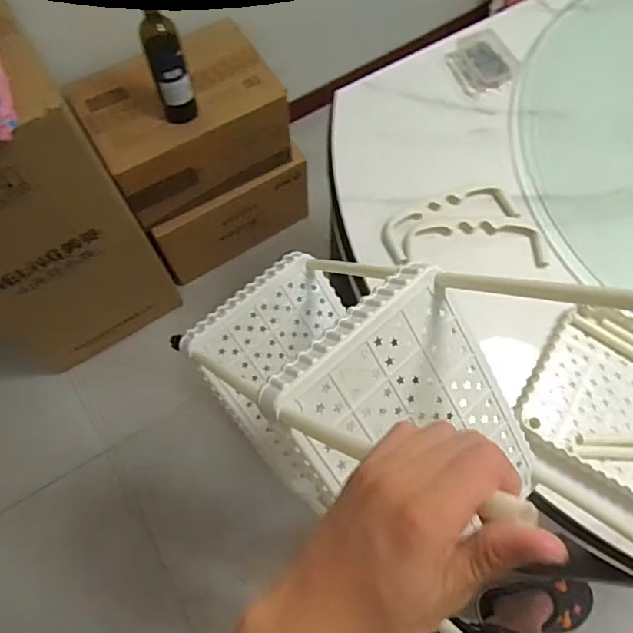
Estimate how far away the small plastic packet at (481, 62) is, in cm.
86.7
